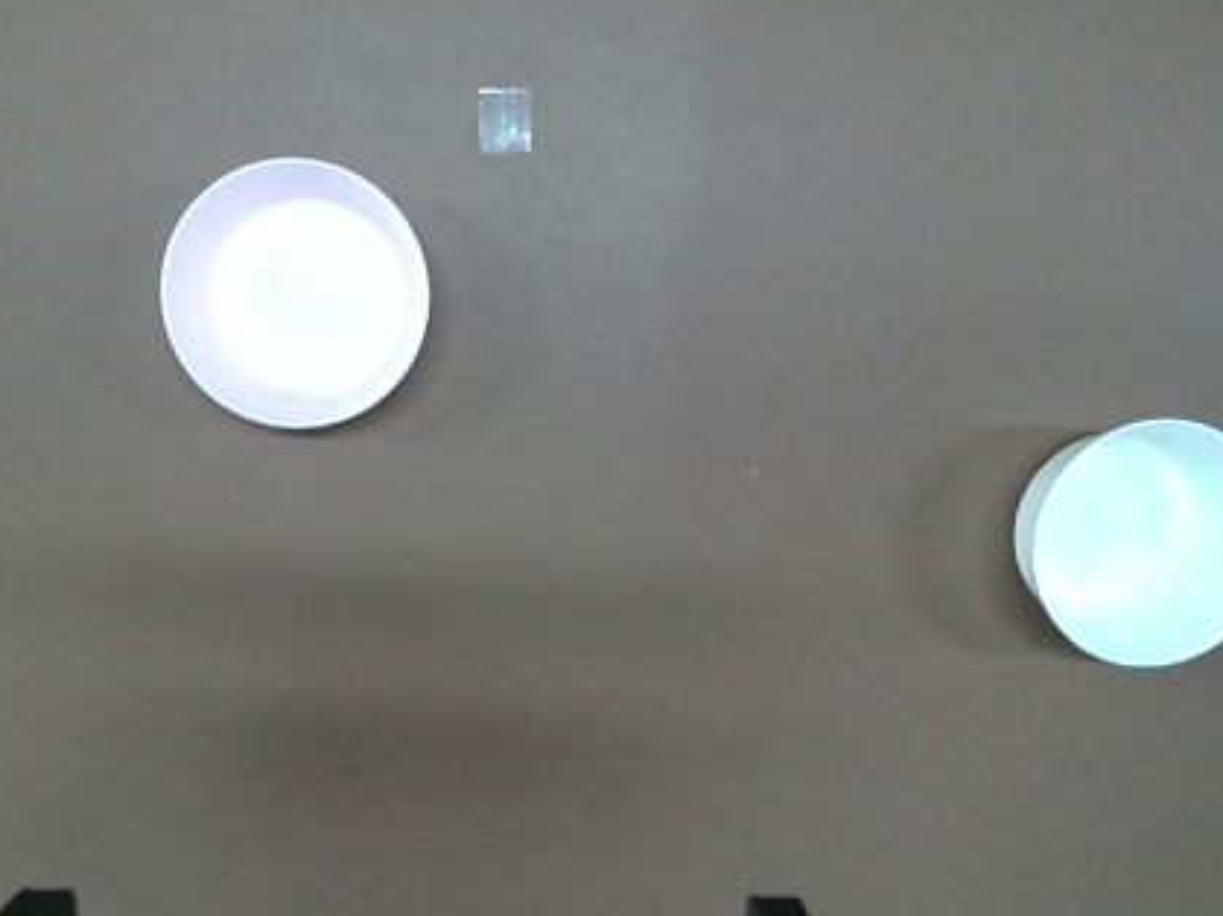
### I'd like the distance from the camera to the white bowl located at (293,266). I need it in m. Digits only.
0.537

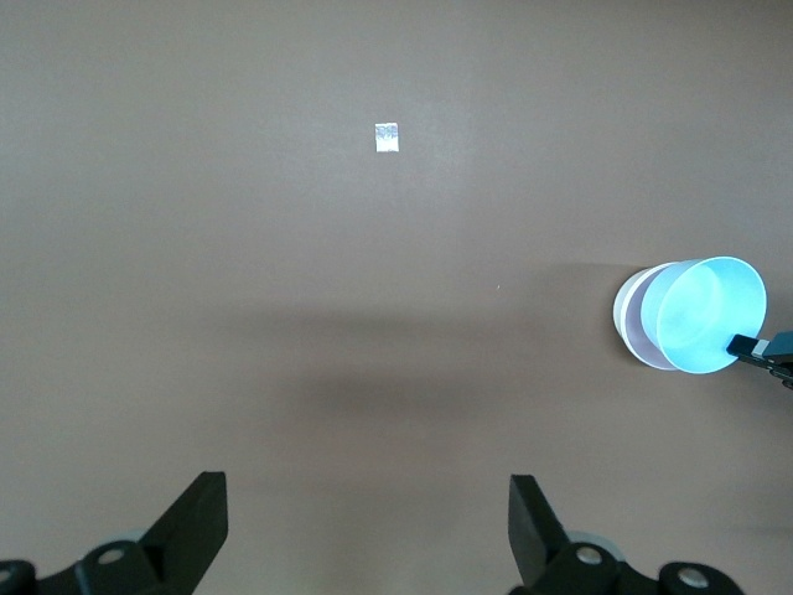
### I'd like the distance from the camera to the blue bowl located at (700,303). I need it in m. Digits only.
0.532

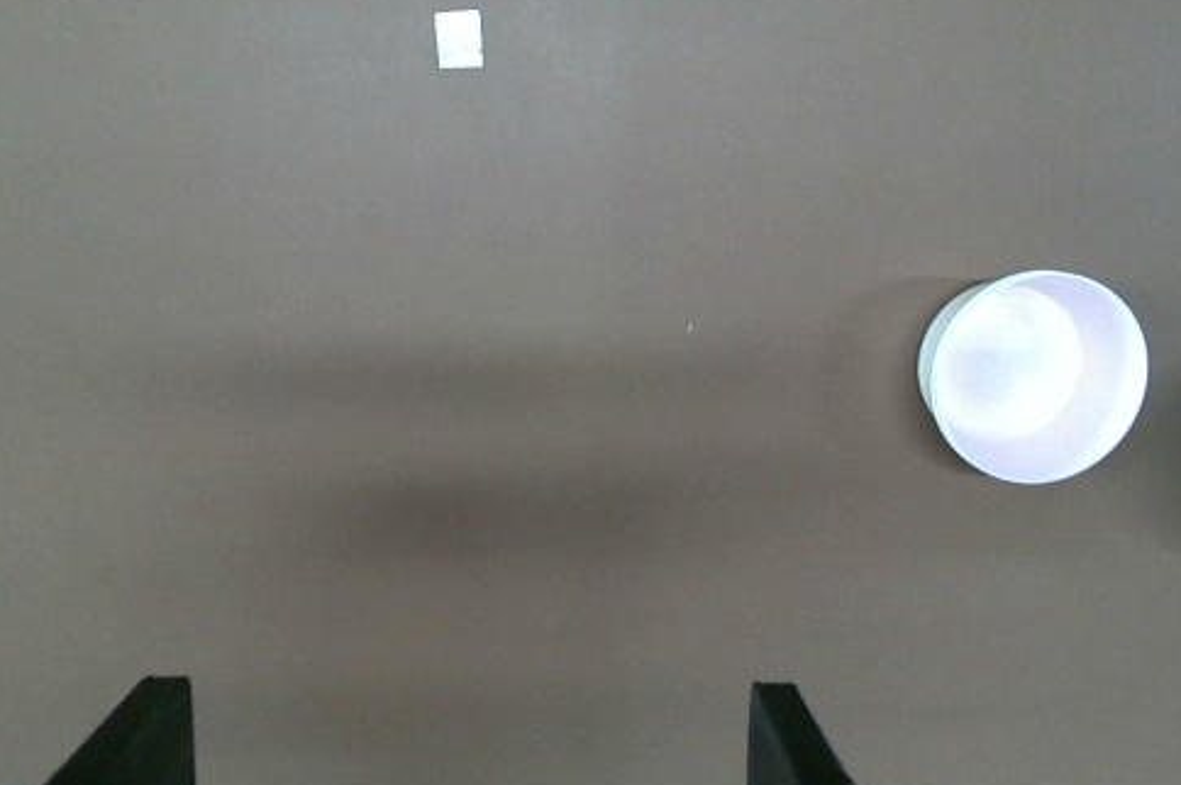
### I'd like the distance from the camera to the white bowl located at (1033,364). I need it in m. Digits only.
0.560

